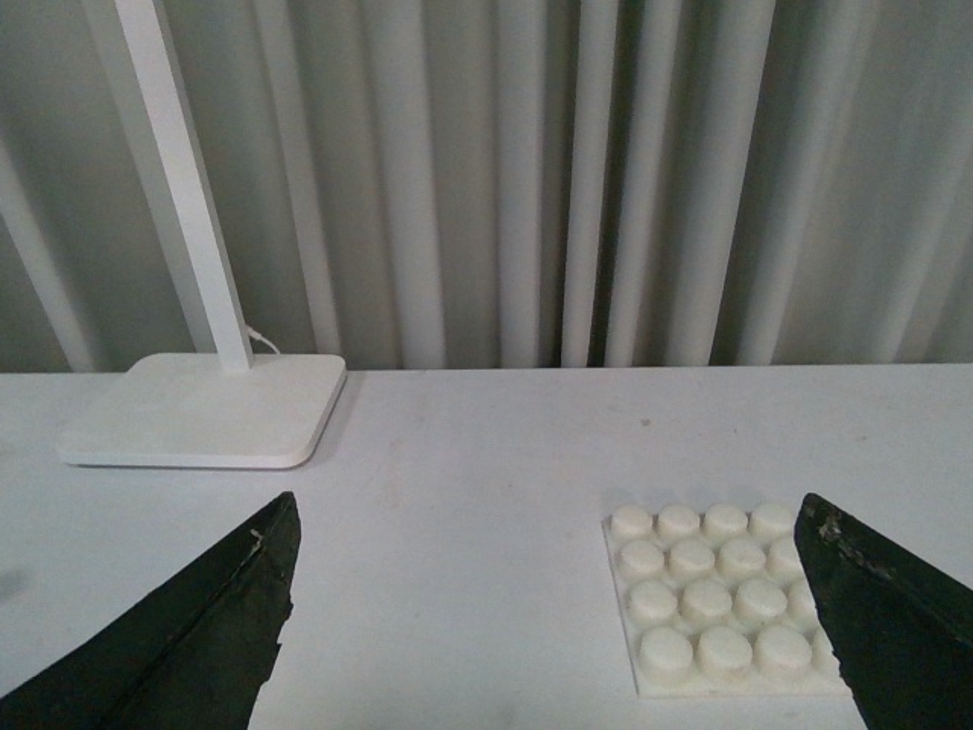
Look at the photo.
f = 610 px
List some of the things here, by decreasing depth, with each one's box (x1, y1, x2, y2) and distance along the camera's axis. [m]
1. white lamp: [58, 0, 345, 468]; 0.514 m
2. white egg tray: [604, 503, 850, 698]; 0.350 m

